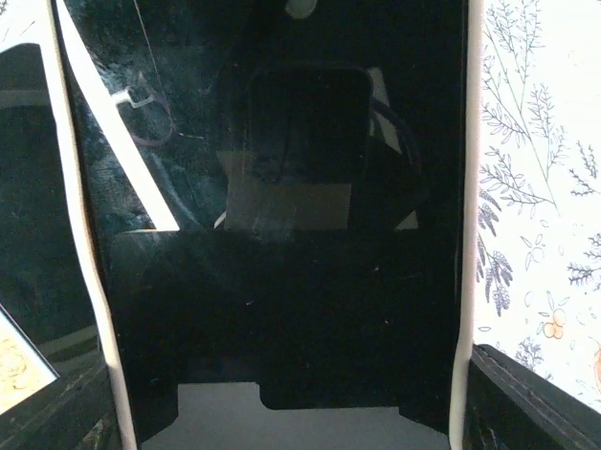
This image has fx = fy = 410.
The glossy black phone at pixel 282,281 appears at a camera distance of 81 millimeters.
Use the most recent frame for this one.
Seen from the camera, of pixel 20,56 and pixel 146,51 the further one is pixel 20,56.
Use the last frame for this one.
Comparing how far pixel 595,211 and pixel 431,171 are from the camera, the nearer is pixel 431,171.
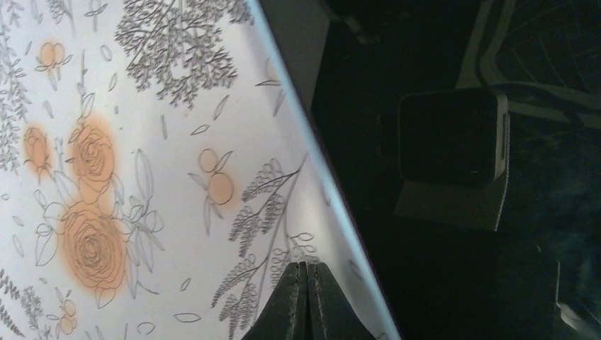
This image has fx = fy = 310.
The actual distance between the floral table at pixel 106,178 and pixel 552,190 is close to 153 millimeters.
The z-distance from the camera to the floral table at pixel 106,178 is 130 millimeters.
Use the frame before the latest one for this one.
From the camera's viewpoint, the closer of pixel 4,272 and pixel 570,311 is pixel 4,272.
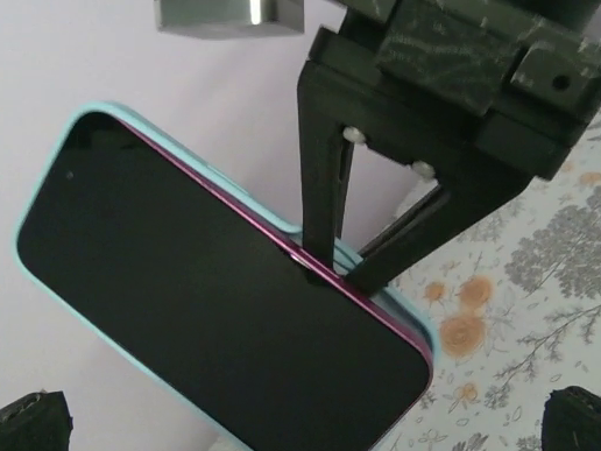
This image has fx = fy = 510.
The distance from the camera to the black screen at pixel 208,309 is 173 millimeters.
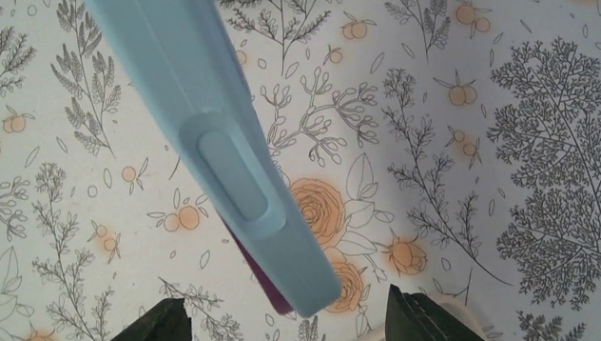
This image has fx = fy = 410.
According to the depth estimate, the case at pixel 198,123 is 57 millimeters from the camera.
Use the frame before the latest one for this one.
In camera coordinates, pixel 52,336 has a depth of 394 millimeters.
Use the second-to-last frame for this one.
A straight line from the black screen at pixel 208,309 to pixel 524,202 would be 379 millimeters long.
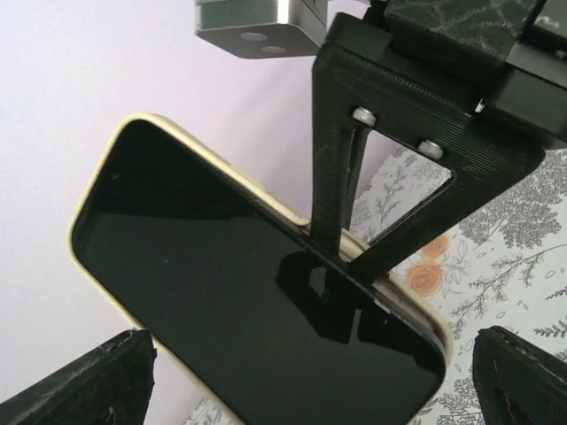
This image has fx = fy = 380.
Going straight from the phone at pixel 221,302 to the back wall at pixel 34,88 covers 285 millimeters.
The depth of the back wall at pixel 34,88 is 321 millimeters.
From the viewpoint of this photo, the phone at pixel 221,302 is 146 millimeters away.
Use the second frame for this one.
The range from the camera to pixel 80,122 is 133 millimeters.
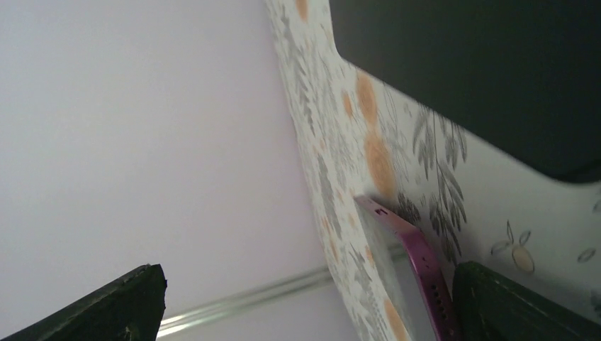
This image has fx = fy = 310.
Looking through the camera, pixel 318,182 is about 449 millimeters away.
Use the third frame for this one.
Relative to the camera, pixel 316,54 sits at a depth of 133 millimeters.
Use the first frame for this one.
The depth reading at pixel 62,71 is 76 millimeters.
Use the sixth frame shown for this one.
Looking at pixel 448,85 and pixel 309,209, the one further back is pixel 309,209.
